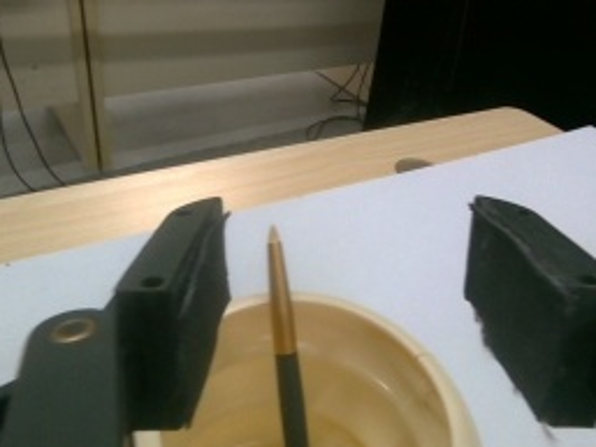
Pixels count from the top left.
How far does the camera sit from the point at (344,66)? -> 1834 millimetres
Is it the point at (534,424) or the point at (369,147) that's closer to the camera? -> the point at (534,424)
Estimate how far from the lens the point at (291,279) is. -> 315 millimetres
Can you tell me whether the point at (295,45) or the point at (12,295) is closer to the camera? -> the point at (12,295)
